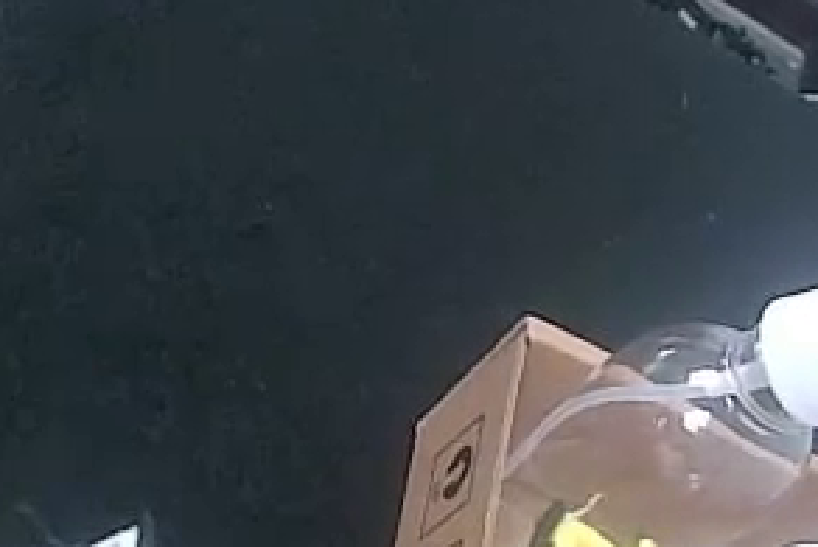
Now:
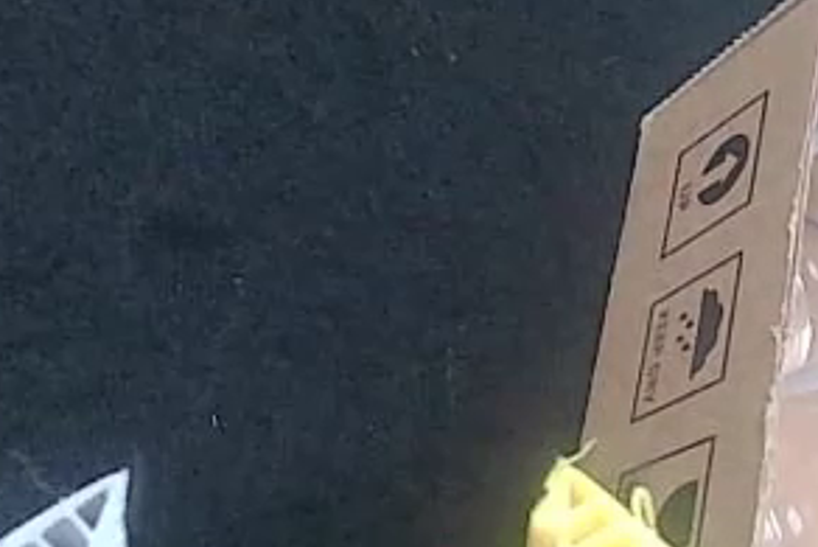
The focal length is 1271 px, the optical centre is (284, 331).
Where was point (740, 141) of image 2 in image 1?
[467, 451]
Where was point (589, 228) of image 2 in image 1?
[371, 513]
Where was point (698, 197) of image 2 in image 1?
[443, 493]
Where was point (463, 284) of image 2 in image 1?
out of view
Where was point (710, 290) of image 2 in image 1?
out of view
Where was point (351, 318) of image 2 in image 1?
out of view
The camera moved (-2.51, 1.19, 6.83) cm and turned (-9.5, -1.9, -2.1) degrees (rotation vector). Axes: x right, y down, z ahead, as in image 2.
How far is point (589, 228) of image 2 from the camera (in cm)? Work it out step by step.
Same point in image 1: (371, 513)
Lens distortion: small
Corrected for the turn = (371, 513) rotated by (9.5, 1.9, 2.1) degrees = (410, 305)
Disparity in x = 410 - 589 = -179 px
Pixels from centre = 410 - 284 = 126 px
Depth = (focal length * move right - pixels from centre * move ahead) / disparity = (1271 * (-2.51) - 126 * 6.83) / (-179) = (-3190.21 - 860.58) / (-179) = -4050.79 / (-179) = 22.6 cm
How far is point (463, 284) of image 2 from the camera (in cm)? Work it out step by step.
Same point in image 1: out of view, so can't triangulate
Estimated depth ≈ 21.2 cm
